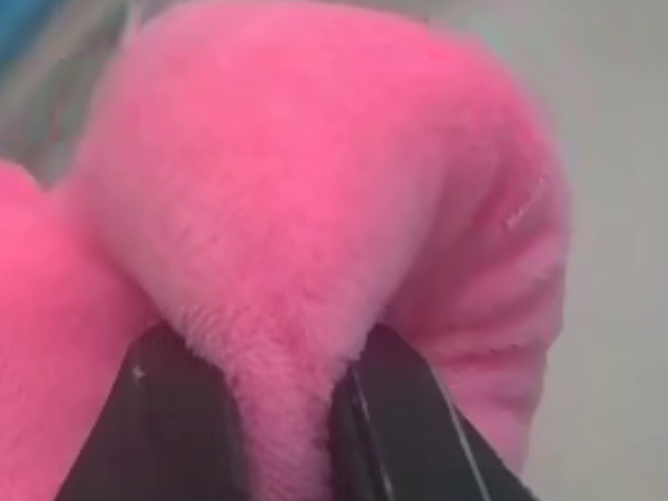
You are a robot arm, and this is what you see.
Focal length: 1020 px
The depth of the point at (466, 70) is 10 centimeters.
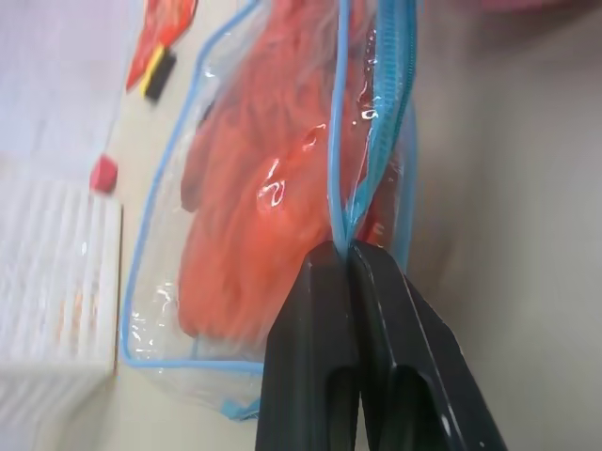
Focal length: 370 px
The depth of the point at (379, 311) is 6 centimeters.
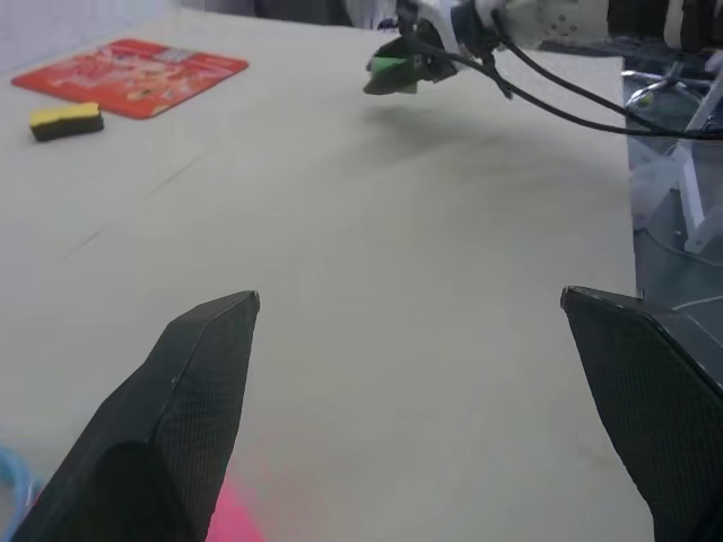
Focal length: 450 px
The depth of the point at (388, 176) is 41 centimeters.
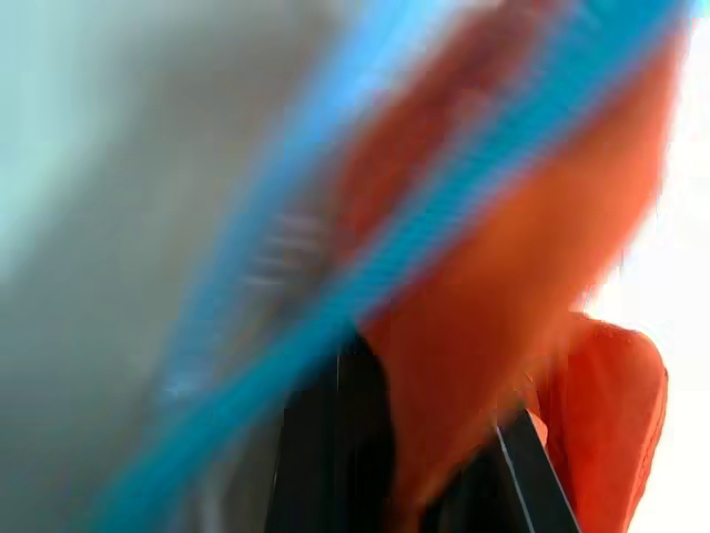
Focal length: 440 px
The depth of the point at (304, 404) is 6 centimeters.
